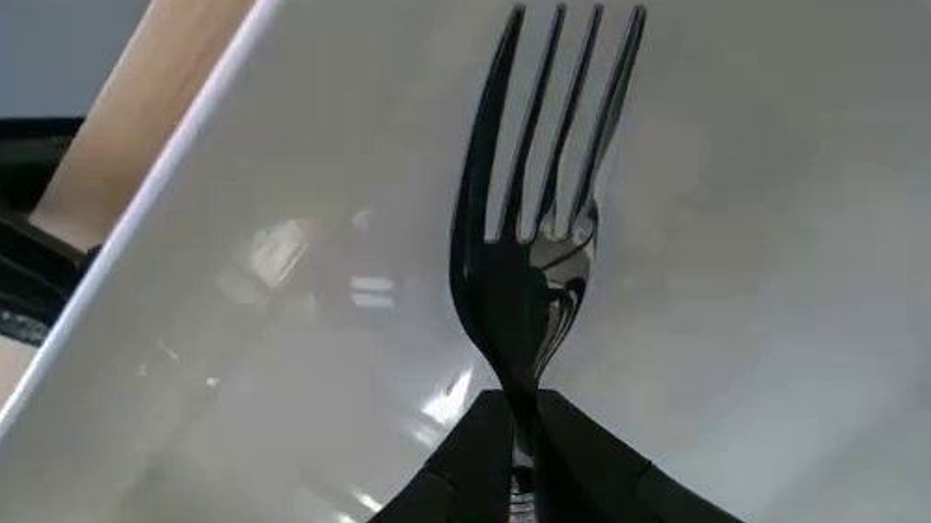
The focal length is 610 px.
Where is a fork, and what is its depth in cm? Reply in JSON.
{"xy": [516, 276], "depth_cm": 10.7}
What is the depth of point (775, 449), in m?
0.14
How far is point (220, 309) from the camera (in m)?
0.14
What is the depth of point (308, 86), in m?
0.12
